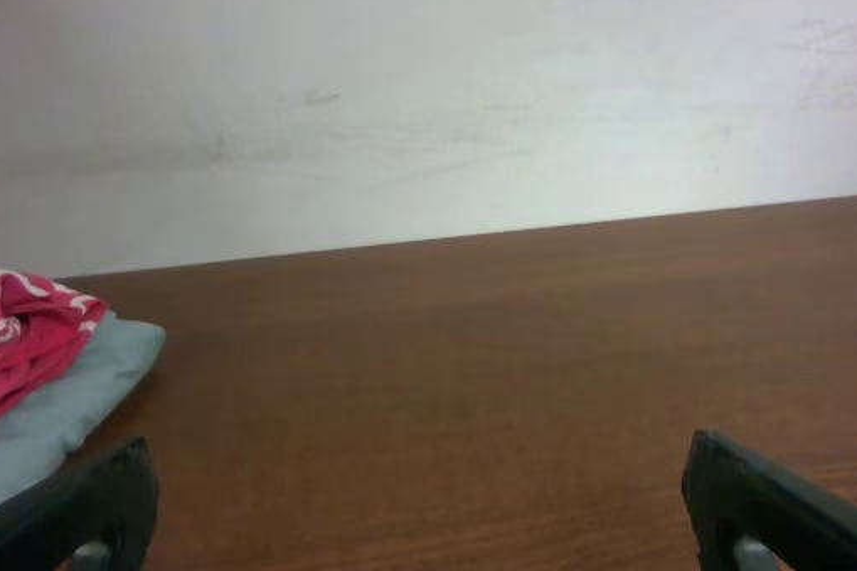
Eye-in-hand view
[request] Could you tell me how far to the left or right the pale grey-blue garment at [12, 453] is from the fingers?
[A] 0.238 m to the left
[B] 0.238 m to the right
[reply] [A]
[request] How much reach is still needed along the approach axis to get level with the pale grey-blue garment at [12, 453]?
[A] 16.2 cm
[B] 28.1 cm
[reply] [A]
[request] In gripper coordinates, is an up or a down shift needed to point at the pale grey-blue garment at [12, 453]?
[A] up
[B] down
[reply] [B]
